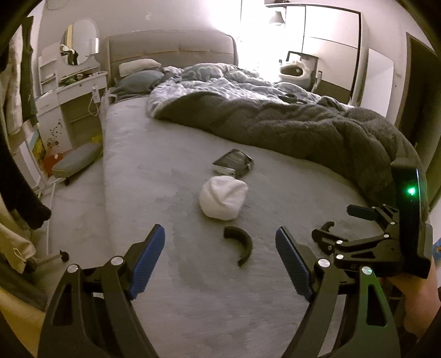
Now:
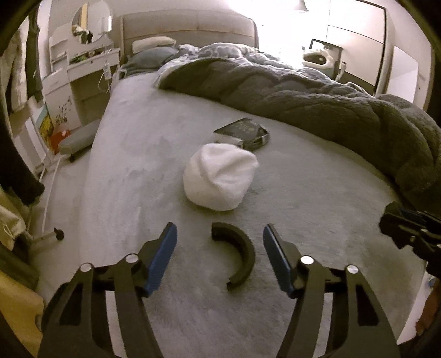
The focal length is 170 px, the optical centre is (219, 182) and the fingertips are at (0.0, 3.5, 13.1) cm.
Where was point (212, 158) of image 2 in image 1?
[219, 187]
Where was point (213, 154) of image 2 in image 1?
[219, 184]
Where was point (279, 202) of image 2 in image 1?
[264, 211]
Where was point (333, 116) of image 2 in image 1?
[303, 139]
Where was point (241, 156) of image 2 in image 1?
[237, 184]
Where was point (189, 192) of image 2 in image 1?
[205, 210]
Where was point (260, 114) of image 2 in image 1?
[245, 143]
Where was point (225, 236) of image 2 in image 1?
[232, 235]
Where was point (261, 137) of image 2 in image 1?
[247, 165]
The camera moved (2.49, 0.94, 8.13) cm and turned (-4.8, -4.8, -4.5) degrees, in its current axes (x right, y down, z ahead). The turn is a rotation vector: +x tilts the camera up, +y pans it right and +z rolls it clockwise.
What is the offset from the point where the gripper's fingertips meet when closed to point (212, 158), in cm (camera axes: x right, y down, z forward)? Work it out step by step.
Same point in image 1: (219, 187)
Lens distortion: small
With the camera's turn undone = (219, 187) rotated by (4.8, 4.8, 4.5) degrees = (233, 173)
Parallax in x = 233 - 212 = 21 px
Pixels from centre = 233 - 219 = 14 px
Depth = (focal length · move right - pixels from centre · move ahead) / parallax = (170 · 2.49 - 14 · 8.13) / 21 = (423.3 - 113.82) / 21 = 309.48 / 21 = 14.7 cm
Right of the camera = (x - centre x) · depth / focal length = (212 - 219) · 14.7 / 170 = -0.6 cm
Down from the camera = (y - centre y) · depth / focal length = (158 - 182) · 14.7 / 170 = -2.1 cm
Offset = (right, down, depth) - fingertips = (-0.6, -2.1, 14.7) - (0.0, 3.5, 13.1) = (-0.6, -5.6, 1.6) cm
If I closed now, would that point be between the fingertips? no
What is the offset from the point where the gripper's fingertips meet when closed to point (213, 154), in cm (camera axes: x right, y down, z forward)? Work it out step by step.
Same point in image 1: (219, 184)
Lens distortion: small
With the camera's turn undone = (219, 184) rotated by (4.8, 4.8, 4.5) degrees = (234, 170)
Parallax in x = 234 - 213 = 21 px
Pixels from centre = 234 - 219 = 15 px
Depth = (focal length · move right - pixels from centre · move ahead) / parallax = (170 · 2.49 - 15 · 8.13) / 21 = (423.3 - 121.95) / 21 = 301.35 / 21 = 14.4 cm
Right of the camera = (x - centre x) · depth / focal length = (213 - 219) · 14.4 / 170 = -0.5 cm
Down from the camera = (y - centre y) · depth / focal length = (154 - 182) · 14.4 / 170 = -2.4 cm
Offset = (right, down, depth) - fingertips = (-0.5, -2.4, 14.4) - (0.0, 3.5, 13.1) = (-0.5, -5.9, 1.3) cm
If I closed now, would that point be between the fingertips? no
